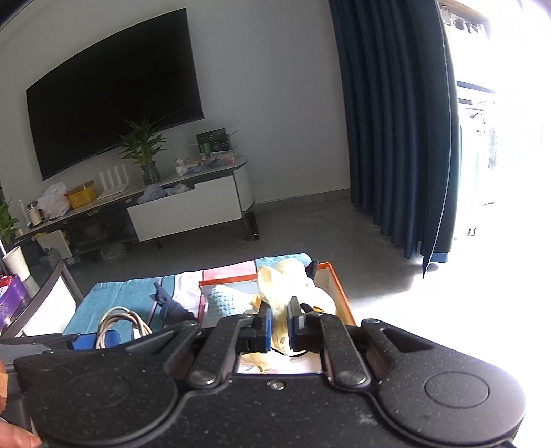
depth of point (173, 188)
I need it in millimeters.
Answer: Somewhere near 1222 millimeters.
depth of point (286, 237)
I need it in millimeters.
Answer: Somewhere near 1443 millimeters.
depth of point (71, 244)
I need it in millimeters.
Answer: Somewhere near 1295 millimeters.
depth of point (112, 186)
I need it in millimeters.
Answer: Somewhere near 1454 millimeters.
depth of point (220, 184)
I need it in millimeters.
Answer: Somewhere near 1203 millimeters.
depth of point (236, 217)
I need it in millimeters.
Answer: Somewhere near 1313 millimeters.
